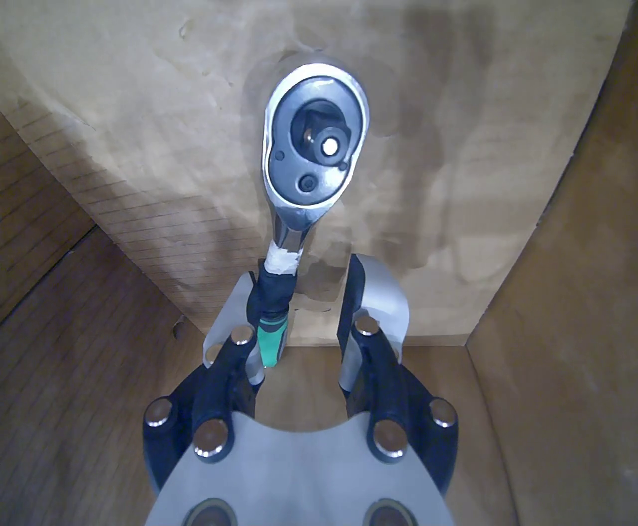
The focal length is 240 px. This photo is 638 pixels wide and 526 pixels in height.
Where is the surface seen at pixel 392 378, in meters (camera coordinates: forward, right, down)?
(0.070, 0.024, 0.032)

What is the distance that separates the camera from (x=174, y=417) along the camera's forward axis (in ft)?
0.214

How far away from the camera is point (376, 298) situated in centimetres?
9.2

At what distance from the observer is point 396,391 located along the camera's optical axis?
6.7 cm

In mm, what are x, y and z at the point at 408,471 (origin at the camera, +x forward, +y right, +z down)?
(55, 23, 47)

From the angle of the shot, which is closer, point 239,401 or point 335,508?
point 335,508

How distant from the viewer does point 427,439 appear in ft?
0.203

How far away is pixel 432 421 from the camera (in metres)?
0.064

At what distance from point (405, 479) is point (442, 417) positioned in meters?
0.019

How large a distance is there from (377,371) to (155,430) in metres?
0.062

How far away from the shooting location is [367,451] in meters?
0.057

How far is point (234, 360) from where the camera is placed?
0.077 meters

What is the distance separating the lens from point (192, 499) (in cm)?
5.1

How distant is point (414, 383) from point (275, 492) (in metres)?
0.046

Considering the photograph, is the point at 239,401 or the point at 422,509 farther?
the point at 239,401
